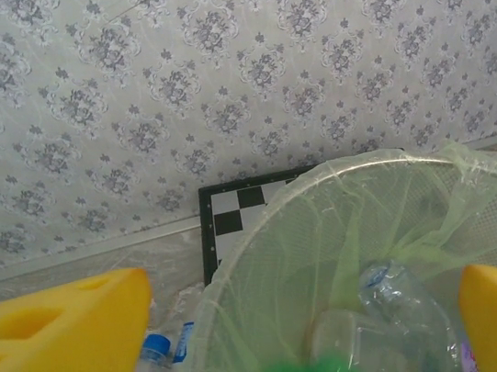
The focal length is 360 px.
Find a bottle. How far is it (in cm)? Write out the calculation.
Pixel: (394, 298)
Opposite edges: (389, 336), (435, 302)
Size in the image = √((435 - 389)² + (336 - 302)²) = 57 px
Actual size ≈ 4.9 cm
Depth = focal length · actual size / size in the image = 360 · 4.9 / 57 = 30.9 cm
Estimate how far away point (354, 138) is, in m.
0.621
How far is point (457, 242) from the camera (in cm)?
29.1
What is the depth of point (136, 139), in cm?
48.7
